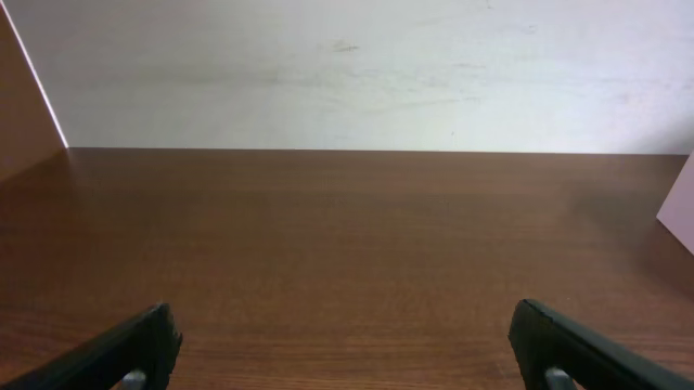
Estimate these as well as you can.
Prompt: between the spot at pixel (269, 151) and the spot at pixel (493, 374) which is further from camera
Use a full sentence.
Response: In terms of distance to the camera, between the spot at pixel (269, 151) and the spot at pixel (493, 374) the larger belongs to the spot at pixel (269, 151).

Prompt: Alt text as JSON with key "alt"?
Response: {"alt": "A bare brown wood-grain surface in front of a pale wall, with two dark gripper fingers at the bottom corners"}

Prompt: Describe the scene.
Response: Two dark gripper fingers reach in from the bottom corners over an empty brown wood-grain surface. A pale, slightly marked wall stands behind it. Part of a pale pinkish object shows at the right edge, and a brown panel is at the left.

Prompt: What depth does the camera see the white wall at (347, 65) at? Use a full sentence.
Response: The white wall at (347, 65) lies at roughly 22.0 inches from the camera.

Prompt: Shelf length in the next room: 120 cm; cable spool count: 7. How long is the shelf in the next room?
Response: 120 cm

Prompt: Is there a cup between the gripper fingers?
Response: No, there isn't.

